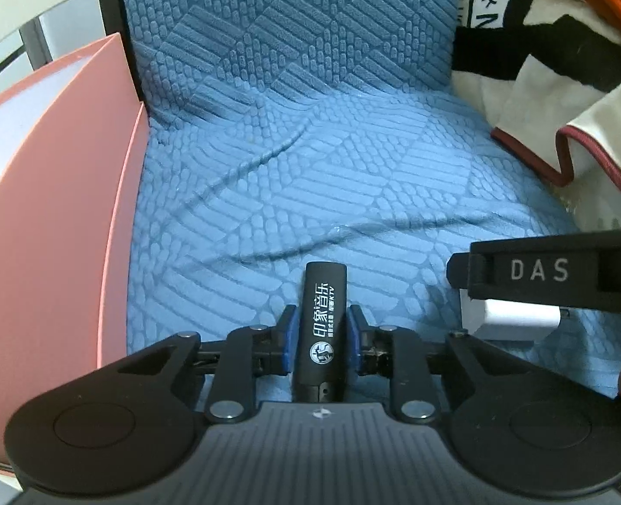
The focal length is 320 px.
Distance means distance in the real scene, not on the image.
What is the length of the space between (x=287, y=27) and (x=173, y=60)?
0.411ft

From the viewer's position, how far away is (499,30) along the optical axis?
9.80 inches

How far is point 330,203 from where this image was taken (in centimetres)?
24.1

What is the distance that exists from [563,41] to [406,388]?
0.318 metres

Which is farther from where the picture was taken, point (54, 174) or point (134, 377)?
point (54, 174)

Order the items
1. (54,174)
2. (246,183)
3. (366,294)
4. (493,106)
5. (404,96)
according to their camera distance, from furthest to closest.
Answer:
(404,96)
(493,106)
(246,183)
(366,294)
(54,174)

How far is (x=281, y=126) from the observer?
0.309 metres

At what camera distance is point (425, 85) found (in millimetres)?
356

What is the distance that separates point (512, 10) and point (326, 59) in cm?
22.3

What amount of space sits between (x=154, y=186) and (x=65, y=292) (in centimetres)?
16.3

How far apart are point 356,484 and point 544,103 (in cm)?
33.0

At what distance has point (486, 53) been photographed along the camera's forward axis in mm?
283

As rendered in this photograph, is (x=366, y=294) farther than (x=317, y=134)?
No

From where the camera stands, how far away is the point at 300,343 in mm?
139

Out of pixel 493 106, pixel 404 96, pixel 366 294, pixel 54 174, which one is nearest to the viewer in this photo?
pixel 54 174

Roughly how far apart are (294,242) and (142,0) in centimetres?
28.4

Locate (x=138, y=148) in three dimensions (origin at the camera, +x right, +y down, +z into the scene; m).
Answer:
(-0.168, -0.099, 0.274)

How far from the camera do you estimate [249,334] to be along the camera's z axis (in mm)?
100

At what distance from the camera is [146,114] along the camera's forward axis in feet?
1.021

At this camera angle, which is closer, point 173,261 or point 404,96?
point 173,261

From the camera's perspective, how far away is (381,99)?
0.344 metres

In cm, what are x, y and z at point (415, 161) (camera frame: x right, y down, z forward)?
(9.3, -8.0, 27.1)

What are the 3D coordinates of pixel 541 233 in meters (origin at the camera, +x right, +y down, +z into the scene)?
(0.185, -0.013, 0.216)
